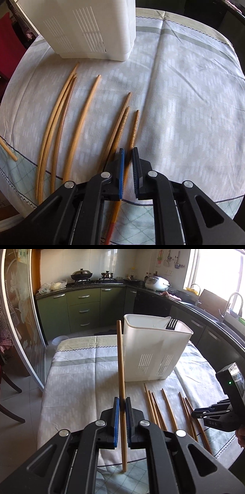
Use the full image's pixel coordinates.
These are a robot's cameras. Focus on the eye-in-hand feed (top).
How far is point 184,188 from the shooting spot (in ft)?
0.194

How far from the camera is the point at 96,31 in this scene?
10.1cm

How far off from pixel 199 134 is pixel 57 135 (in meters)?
0.185

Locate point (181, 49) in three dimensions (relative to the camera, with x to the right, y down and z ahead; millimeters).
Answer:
(98, -124, 151)

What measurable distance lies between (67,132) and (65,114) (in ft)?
0.083

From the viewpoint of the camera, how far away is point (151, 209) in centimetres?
10.9

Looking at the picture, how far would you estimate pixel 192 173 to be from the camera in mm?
114

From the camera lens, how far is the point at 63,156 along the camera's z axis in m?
0.135

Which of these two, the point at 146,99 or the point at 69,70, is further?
the point at 69,70

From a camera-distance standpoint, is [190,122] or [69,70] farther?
[69,70]

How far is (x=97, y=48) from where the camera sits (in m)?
0.135

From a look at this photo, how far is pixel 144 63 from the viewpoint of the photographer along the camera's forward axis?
15.1 cm

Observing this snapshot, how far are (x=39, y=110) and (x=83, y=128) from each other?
94mm

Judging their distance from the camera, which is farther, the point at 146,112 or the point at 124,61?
the point at 124,61

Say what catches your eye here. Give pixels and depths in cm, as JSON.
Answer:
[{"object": "pale checked tablecloth", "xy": [193, 113], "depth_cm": 12.9}, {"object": "ridged chopstick", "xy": [134, 128], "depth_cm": 13.2}]

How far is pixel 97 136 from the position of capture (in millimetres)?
136

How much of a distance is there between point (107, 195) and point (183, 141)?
0.105m

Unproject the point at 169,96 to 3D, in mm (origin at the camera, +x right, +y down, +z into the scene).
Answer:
(59, -32, 136)
